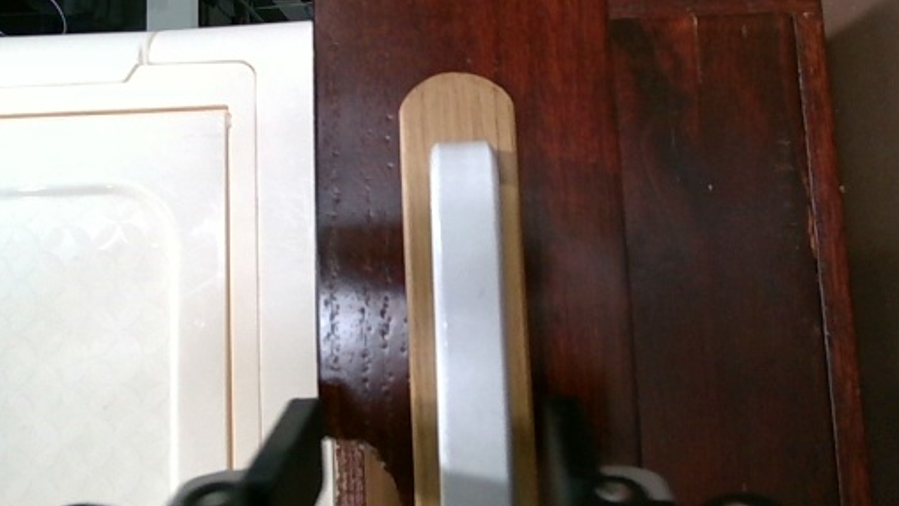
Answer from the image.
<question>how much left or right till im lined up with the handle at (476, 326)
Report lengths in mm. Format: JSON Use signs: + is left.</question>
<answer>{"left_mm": -12}</answer>
